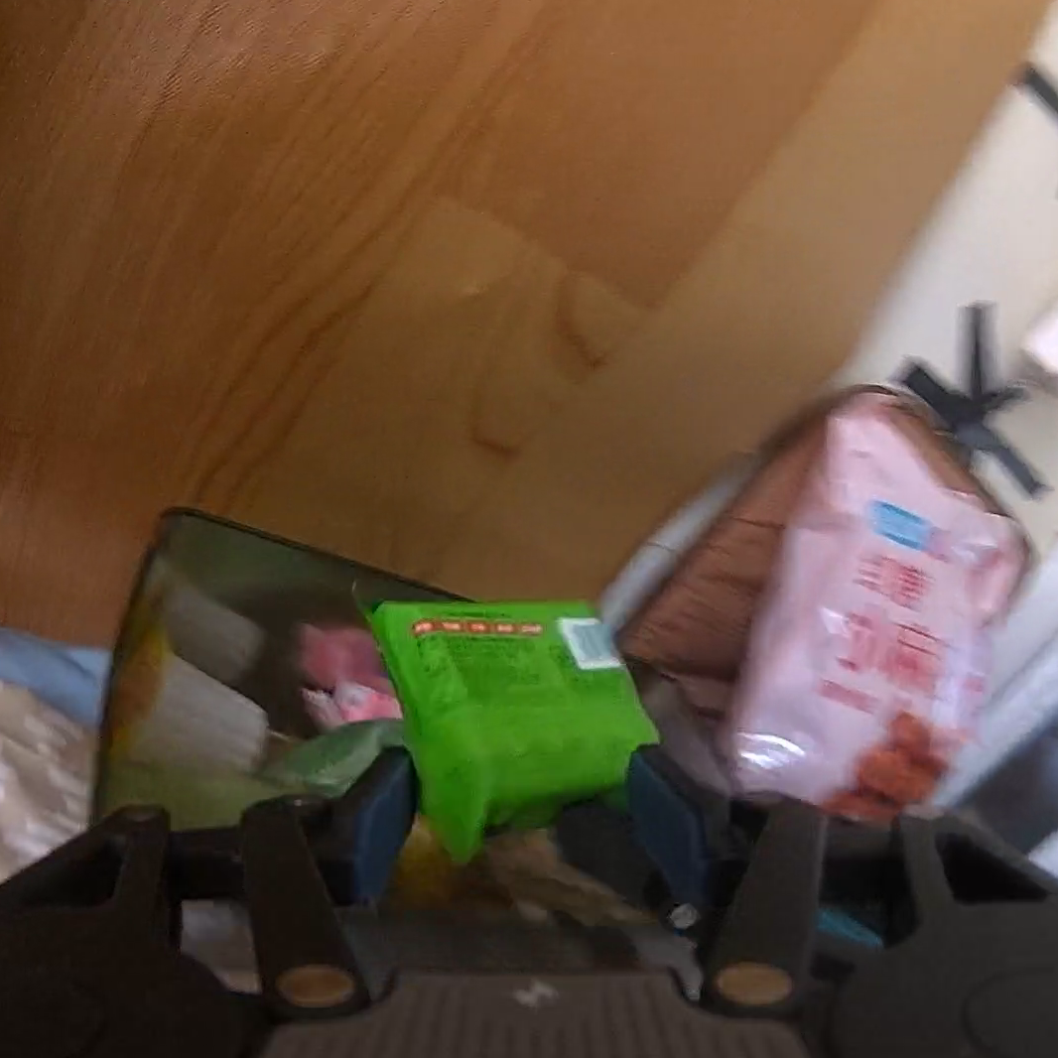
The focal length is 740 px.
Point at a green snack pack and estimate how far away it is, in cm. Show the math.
Location: (523, 714)
Opposite edges: (465, 603), (556, 812)
Apparent span = √((556 - 465)² + (812 - 603)²) = 228 px
Real span ≈ 5.0 cm
Distance = focal length · real span / apparent span = 740 · 5.0 / 228 = 16.2 cm
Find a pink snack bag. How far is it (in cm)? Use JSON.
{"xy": [859, 696], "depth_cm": 31.1}
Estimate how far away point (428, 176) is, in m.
0.19
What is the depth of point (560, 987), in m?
0.06
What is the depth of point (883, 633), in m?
0.31
